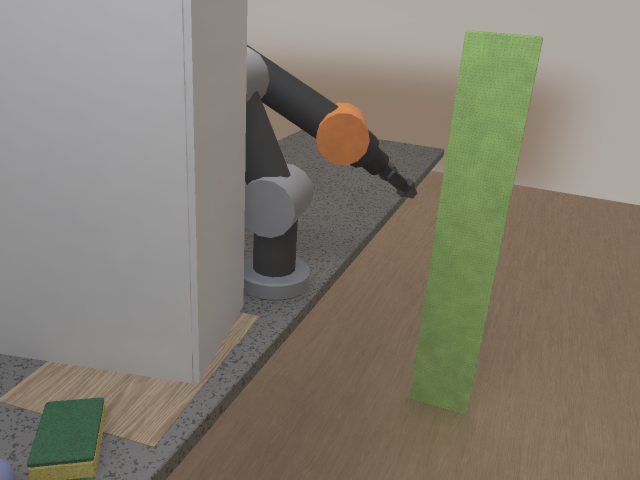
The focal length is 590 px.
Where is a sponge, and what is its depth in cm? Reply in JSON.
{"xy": [68, 440], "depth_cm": 67.7}
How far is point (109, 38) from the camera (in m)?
0.662
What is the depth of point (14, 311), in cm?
83.4
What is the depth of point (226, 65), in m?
0.785
